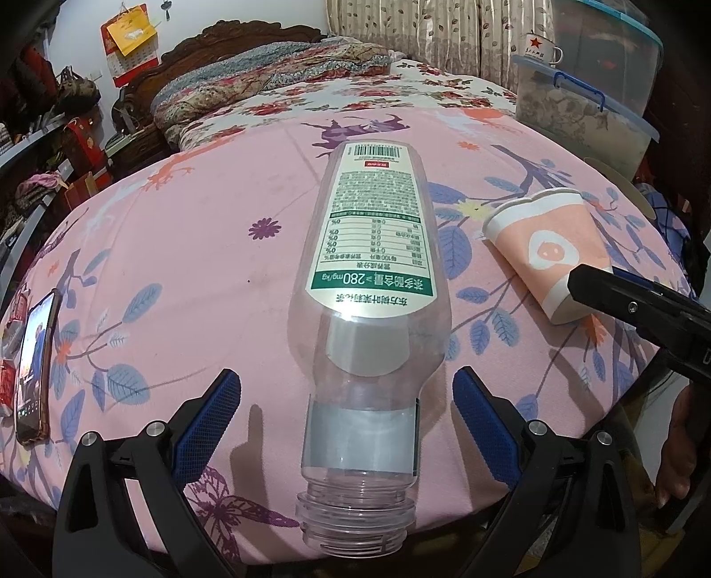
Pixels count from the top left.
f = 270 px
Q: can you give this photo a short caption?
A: an empty plastic bottle lying on a flowery table in a bedroom.
Q: Any idea how far the pink floral tabletop at pixel column 186, row 249 is from the bed at pixel column 284, row 85? [inches]
A: 54.8
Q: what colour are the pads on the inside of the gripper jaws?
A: the pads are blue.
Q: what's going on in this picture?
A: a gripper is held over a pink floral table with a clear bottle, a paper cup and a phone on it, and there's a bed in the background.
Q: How far does the bed at pixel column 284, row 85 lie from the point of view of this shot? [inches]
A: 42.1
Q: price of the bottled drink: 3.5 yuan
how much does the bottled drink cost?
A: 3.5 yuan
